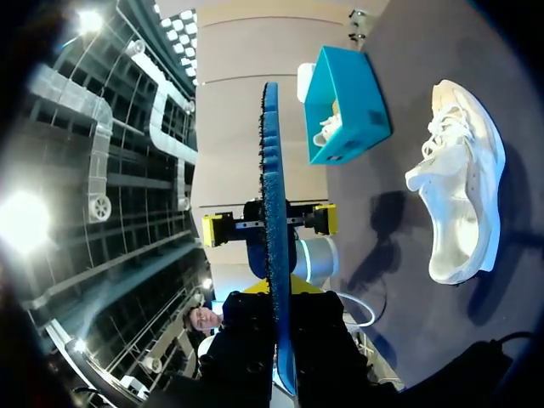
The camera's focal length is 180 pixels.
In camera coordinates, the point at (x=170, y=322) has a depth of 5.1 metres.
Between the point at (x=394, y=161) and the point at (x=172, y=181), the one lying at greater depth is the point at (x=172, y=181).
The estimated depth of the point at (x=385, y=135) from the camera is 0.4 metres.
